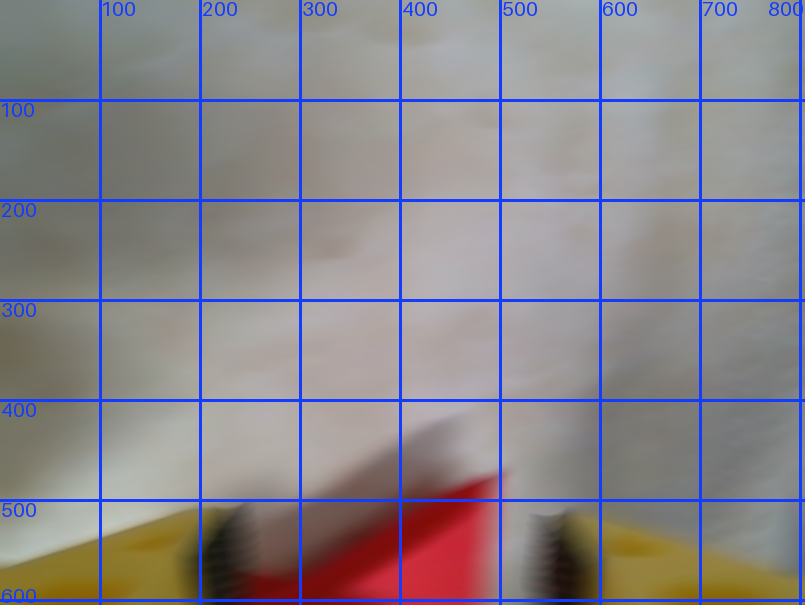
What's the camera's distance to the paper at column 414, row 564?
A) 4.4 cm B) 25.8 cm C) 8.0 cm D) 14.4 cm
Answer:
D
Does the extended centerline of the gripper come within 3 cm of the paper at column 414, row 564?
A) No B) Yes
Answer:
A
